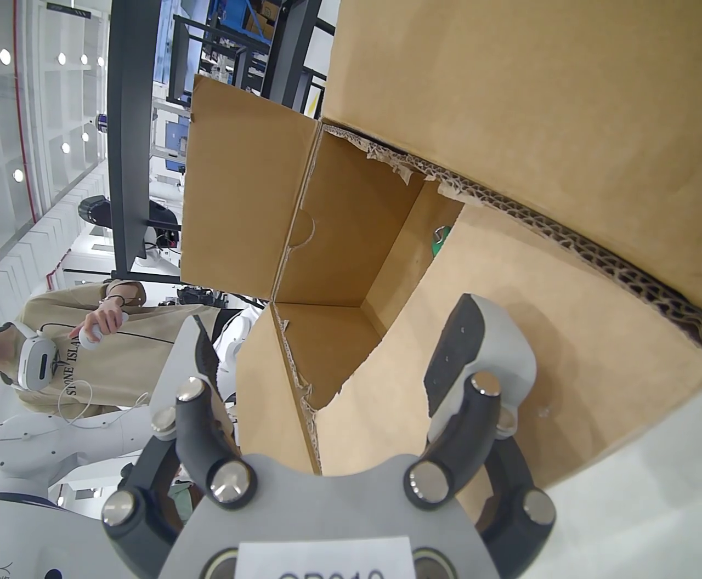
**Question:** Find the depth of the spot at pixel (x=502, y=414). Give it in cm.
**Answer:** approx. 7.6 cm

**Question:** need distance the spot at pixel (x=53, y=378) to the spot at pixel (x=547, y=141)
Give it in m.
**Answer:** approx. 1.154 m

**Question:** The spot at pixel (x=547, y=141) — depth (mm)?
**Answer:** approx. 81 mm

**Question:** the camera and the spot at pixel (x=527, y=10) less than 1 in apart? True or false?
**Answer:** false

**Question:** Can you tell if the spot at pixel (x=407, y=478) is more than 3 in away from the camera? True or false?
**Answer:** false

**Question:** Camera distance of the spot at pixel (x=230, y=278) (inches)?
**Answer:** approx. 13.3 in

